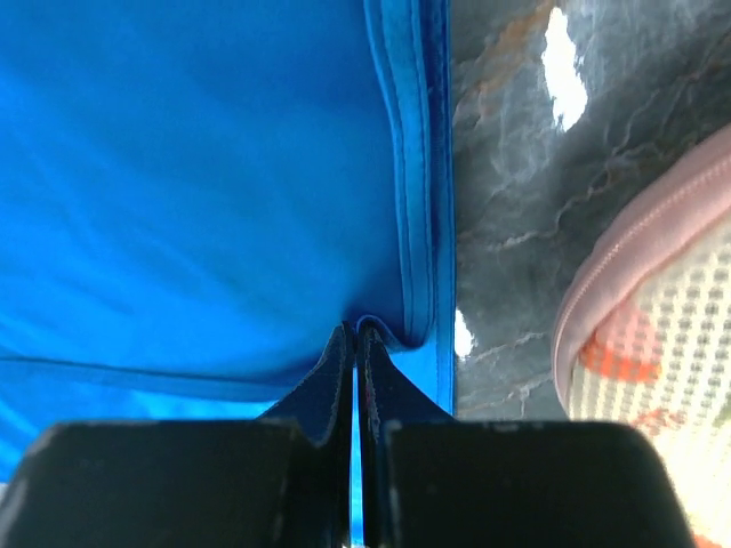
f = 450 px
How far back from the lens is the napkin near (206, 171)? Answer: It's about 124 mm away.
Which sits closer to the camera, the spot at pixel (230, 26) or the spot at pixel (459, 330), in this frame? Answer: The nearer one is the spot at pixel (230, 26).
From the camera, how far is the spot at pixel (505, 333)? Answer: The depth is 143 mm.
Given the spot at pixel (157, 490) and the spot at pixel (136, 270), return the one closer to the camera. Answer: Pretty sure it's the spot at pixel (157, 490).
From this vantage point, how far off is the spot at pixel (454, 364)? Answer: Somewhere near 156 mm.
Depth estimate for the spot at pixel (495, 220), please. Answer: 118 mm or so.
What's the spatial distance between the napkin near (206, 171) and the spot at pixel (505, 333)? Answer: They're about 103 mm apart.
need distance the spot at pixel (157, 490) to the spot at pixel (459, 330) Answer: 123 mm
